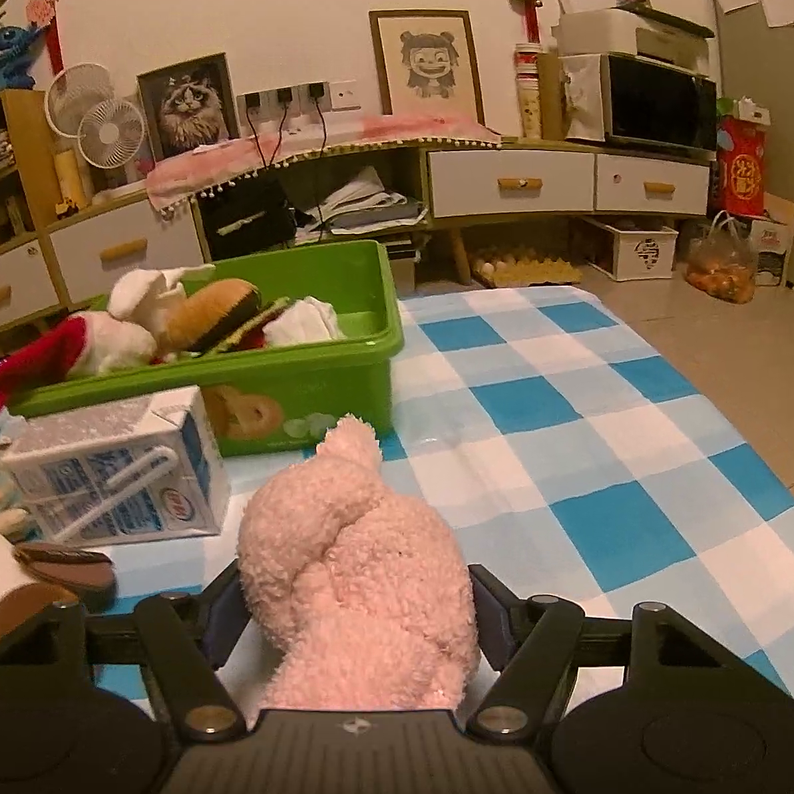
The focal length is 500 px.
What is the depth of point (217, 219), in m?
0.999
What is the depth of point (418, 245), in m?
1.175
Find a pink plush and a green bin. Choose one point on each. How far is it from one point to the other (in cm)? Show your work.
Pink plush: at (353, 572), depth: about 11.0 cm
Green bin: at (268, 398), depth: about 25.7 cm
Gap in the image plane: about 7.2 cm
Depth gap = 25.7 - 11.0 = 14.7 cm
Straight-line distance = sqrt(gap in the image plane^2 + depth gap^2) = sqrt(7.2^2 + 14.7^2) = 16.4 cm
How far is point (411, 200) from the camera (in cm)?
106.5
